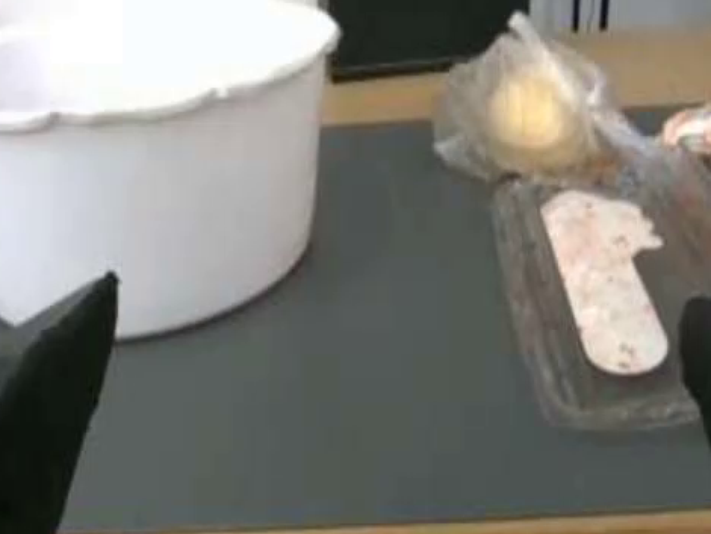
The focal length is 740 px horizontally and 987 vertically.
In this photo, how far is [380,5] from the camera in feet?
2.333

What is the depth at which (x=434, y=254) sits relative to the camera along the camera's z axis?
1.346 ft

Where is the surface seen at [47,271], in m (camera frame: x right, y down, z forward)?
(-0.141, 0.002, 0.332)

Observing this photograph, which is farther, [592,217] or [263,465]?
[592,217]

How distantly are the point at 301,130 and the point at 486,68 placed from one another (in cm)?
18.1

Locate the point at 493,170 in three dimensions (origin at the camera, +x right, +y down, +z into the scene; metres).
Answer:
(0.090, -0.047, 0.485)

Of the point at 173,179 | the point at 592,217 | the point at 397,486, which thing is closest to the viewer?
the point at 397,486

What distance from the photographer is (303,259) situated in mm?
408

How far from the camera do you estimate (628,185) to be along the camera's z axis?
1.509ft

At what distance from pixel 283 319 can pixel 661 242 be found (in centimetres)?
20.3

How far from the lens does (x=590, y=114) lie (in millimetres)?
474

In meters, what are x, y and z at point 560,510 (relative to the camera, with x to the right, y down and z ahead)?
(0.071, 0.063, 0.251)

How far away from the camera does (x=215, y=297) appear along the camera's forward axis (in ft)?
1.159

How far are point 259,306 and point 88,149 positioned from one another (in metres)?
0.104

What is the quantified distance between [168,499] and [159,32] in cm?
30.0

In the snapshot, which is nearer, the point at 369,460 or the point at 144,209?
the point at 369,460

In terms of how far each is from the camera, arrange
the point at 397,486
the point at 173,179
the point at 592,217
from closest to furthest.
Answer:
the point at 397,486 → the point at 173,179 → the point at 592,217

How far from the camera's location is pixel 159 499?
0.260m

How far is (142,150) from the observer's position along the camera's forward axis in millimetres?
311

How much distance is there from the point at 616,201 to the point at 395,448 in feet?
0.707

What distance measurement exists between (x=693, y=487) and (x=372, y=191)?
0.272 metres

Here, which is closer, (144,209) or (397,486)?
(397,486)

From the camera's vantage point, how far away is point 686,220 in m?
0.416
